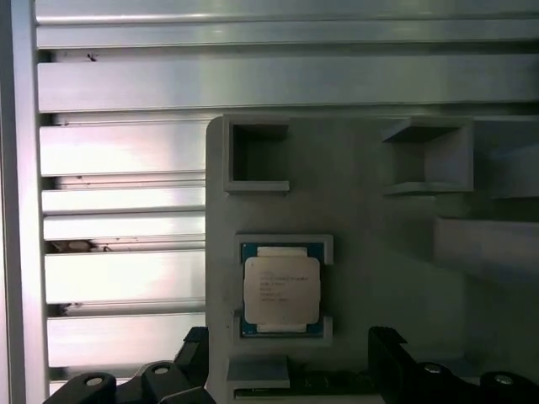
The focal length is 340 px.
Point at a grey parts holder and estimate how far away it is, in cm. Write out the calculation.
Location: (433, 147)
Endpoints: (393, 156), (473, 155)
Size in pixels = √((473 − 393)² + (156 − 155)²) = 80 px
Real size ≈ 4.6 cm
Depth = focal length × real size / size in pixels = 340 × 4.6 / 80 = 19.5 cm
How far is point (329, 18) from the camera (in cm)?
21.1
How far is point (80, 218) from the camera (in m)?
0.208
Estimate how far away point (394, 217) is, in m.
0.205
